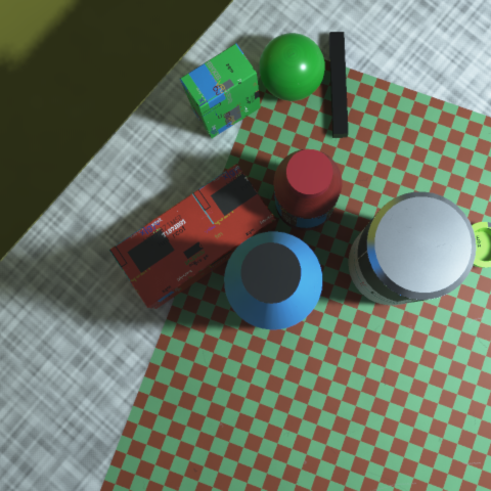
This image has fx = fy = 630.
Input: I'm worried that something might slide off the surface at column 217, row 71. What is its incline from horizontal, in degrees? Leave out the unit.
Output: 0
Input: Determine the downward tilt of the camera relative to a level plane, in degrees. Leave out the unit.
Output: 82
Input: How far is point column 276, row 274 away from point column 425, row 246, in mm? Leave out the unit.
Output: 110
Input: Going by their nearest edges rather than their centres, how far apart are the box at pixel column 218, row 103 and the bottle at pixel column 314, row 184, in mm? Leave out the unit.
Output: 61
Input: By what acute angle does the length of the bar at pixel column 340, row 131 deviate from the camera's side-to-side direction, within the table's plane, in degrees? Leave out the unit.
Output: 89
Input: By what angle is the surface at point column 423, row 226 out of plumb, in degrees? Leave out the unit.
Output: 90
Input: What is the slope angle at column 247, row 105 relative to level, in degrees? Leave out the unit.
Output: 90
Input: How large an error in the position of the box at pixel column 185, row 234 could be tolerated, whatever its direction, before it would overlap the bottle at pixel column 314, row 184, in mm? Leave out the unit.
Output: 6
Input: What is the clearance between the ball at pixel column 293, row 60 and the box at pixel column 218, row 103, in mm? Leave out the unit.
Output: 9
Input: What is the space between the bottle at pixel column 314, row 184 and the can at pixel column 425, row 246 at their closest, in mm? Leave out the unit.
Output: 27
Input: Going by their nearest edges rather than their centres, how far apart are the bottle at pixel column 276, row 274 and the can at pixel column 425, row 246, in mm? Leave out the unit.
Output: 30
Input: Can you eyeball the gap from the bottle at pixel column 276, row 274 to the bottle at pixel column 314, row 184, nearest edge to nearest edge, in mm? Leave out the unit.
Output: 23
